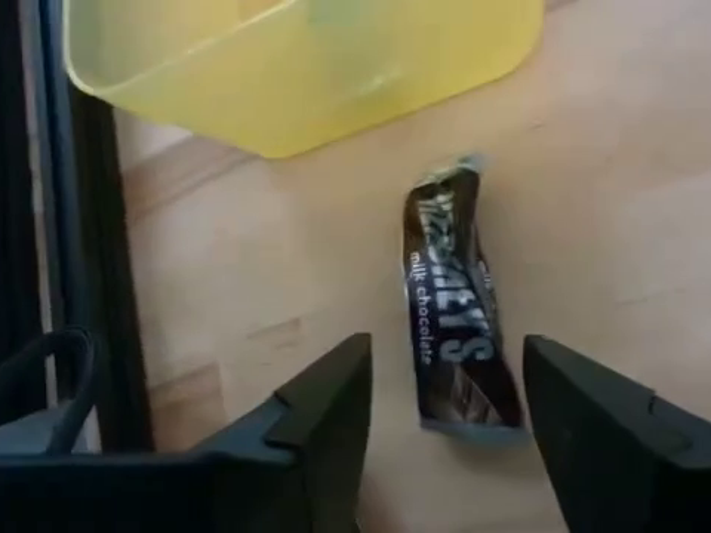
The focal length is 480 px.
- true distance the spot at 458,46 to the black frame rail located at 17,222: 7.7 inches.
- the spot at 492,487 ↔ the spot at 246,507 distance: 4.2 inches.
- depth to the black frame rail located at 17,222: 8.5 inches.
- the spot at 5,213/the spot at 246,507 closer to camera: The spot at 246,507.
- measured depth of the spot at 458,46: 5.0 inches.
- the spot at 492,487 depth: 5.1 inches.
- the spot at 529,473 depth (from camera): 4.9 inches.
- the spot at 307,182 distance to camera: 6.8 inches.
